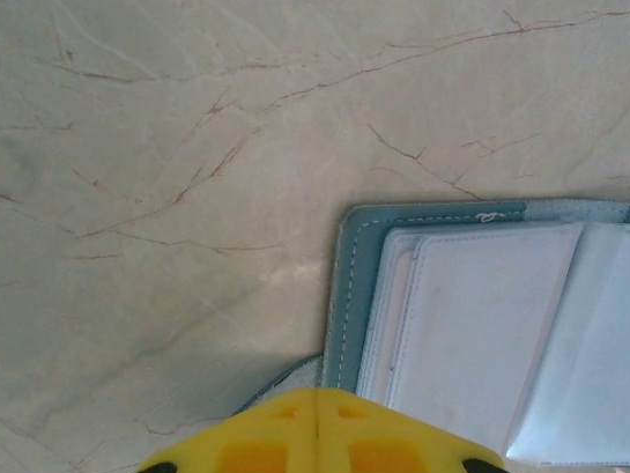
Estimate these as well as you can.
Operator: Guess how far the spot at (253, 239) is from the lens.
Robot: 10.0 centimeters from the camera.
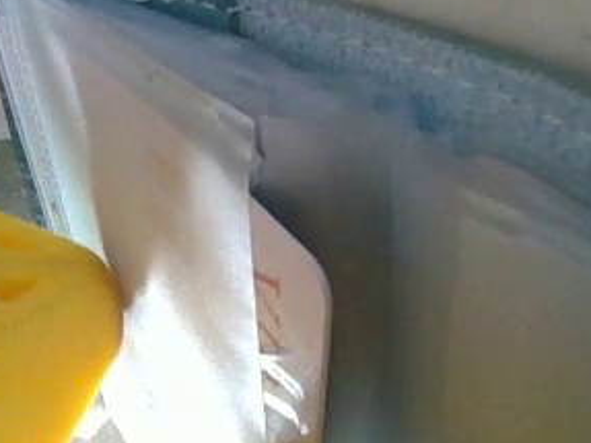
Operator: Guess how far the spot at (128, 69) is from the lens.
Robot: 9.3 centimeters from the camera.
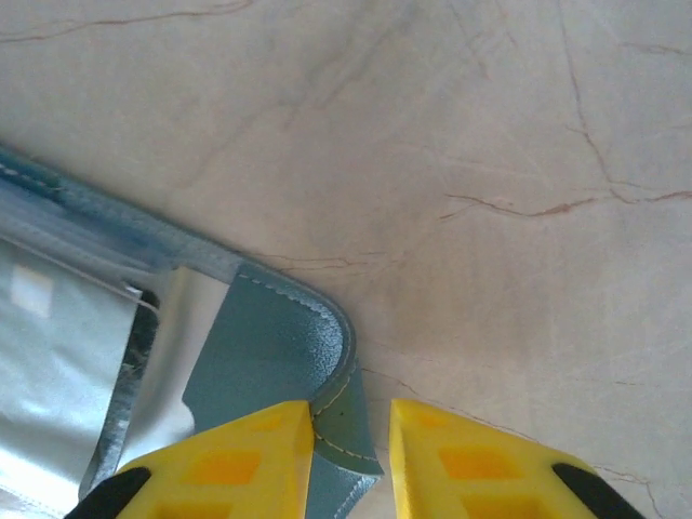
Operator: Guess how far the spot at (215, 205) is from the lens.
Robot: 9.4 centimeters from the camera.
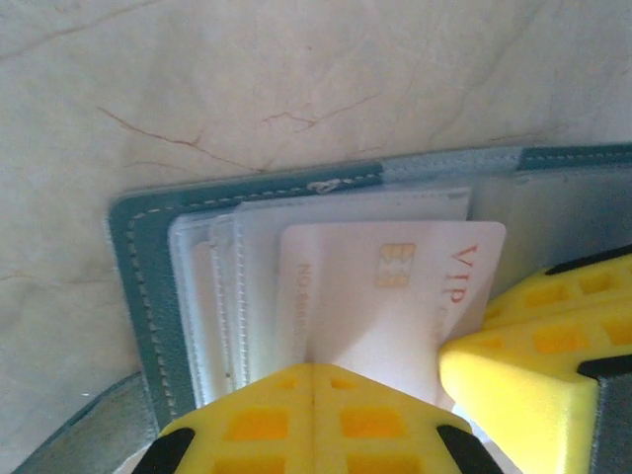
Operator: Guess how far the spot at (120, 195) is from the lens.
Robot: 7.1 centimeters from the camera.
